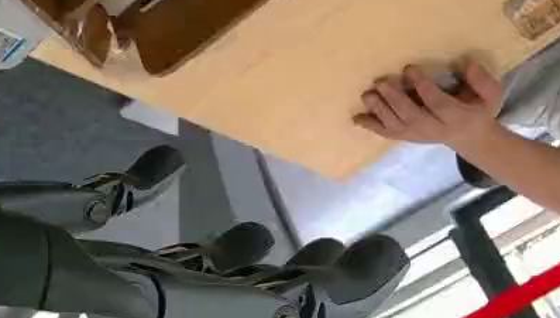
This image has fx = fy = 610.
What depth would a depth sensor at the camera report for the spot at pixel 422,122 (millimetres)? Roughly is fine.
~610 mm.
How far off is the spot at pixel 373,47 from whoever took this picture (millimetres)? Roughly is fine.
~530 mm.
Estimate depth: the spot at pixel 524,98. (in millimetres) Roughly is fine.
~992 mm.
Between the spot at pixel 446,101 and the spot at pixel 467,233, which is nearer the lens?
The spot at pixel 446,101.
